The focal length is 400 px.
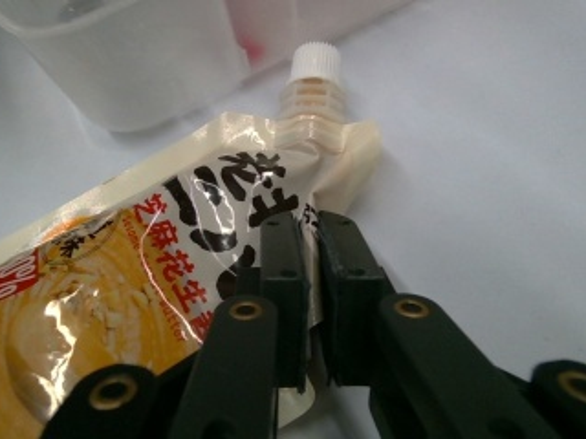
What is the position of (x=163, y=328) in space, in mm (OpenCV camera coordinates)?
(-30, 25, 89)

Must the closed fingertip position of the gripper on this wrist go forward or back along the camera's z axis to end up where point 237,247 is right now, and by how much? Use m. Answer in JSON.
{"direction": "back", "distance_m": 0.018}

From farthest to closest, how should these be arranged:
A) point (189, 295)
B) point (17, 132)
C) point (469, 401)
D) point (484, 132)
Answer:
point (17, 132) > point (484, 132) > point (189, 295) > point (469, 401)

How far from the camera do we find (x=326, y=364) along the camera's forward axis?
8.5cm

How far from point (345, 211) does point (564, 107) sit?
0.087 meters

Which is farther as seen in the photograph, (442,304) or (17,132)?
(17,132)

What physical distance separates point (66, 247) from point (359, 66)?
121 millimetres

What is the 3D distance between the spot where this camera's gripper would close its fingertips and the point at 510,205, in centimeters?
6.1

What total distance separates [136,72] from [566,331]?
13.7cm

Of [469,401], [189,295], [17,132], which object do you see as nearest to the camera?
[469,401]

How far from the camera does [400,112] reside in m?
0.141

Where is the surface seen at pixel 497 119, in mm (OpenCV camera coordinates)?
(67, -33, 134)

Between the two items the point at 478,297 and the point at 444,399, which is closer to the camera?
the point at 444,399

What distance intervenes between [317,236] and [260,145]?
0.111ft

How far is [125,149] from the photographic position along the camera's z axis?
0.147 metres

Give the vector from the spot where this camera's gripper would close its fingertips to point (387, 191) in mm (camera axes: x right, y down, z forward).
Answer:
(25, -17, 8)

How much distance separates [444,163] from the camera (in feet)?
0.417

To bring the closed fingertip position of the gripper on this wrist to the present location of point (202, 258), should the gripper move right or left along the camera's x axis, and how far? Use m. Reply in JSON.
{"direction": "left", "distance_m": 0.025}

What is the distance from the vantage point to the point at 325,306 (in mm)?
82

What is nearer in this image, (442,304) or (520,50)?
(442,304)

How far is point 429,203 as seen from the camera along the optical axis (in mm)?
120

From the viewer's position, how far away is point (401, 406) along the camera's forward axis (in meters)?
0.065

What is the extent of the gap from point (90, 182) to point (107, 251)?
0.051 metres

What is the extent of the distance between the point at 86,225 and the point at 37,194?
0.048 metres

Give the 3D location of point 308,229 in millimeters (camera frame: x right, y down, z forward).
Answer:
(3, 2, 92)

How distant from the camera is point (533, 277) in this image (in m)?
0.105

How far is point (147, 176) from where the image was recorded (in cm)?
12.4
